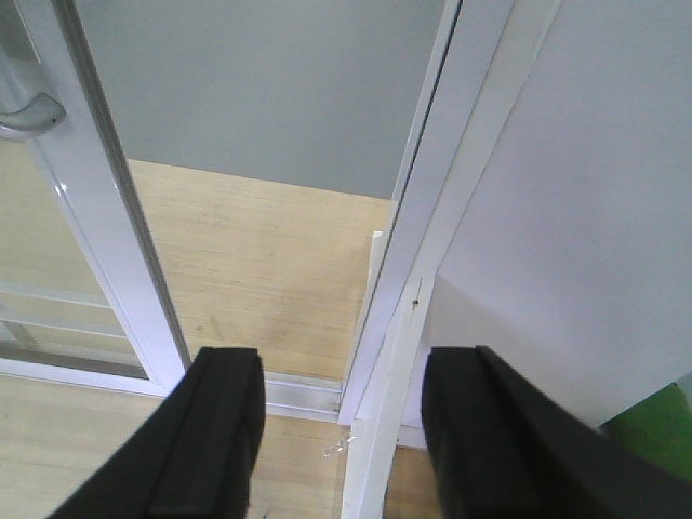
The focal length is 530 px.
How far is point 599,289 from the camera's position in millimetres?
590

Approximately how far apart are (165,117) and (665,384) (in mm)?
1375

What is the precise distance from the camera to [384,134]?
161.1 cm

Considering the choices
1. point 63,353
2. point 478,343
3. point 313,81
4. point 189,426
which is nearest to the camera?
point 189,426

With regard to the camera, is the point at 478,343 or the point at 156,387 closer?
the point at 478,343

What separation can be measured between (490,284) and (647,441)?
2.159 feet

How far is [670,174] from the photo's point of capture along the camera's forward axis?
0.443m

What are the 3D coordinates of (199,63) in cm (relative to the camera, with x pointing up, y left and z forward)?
(54.9, 45.4, 165.4)

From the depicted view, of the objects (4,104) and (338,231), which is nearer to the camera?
(4,104)

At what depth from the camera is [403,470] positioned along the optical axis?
0.990 m

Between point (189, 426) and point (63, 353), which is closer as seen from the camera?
point (189, 426)

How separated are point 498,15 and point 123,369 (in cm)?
94.5

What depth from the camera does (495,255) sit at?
569 millimetres

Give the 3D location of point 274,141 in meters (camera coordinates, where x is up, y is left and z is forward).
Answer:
(0.293, 0.213, 1.551)

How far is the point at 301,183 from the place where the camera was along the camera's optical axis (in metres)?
1.467

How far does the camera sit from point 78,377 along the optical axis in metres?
1.058

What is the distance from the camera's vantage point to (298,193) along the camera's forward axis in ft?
4.674

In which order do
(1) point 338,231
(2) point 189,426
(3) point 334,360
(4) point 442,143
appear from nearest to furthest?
1. (2) point 189,426
2. (4) point 442,143
3. (3) point 334,360
4. (1) point 338,231

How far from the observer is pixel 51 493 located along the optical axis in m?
0.946

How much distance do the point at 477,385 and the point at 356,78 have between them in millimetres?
1662

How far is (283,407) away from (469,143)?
2.624 feet

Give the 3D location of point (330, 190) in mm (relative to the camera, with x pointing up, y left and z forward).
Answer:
(141, 47, 1460)

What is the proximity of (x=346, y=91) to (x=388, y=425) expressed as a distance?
1.249 meters
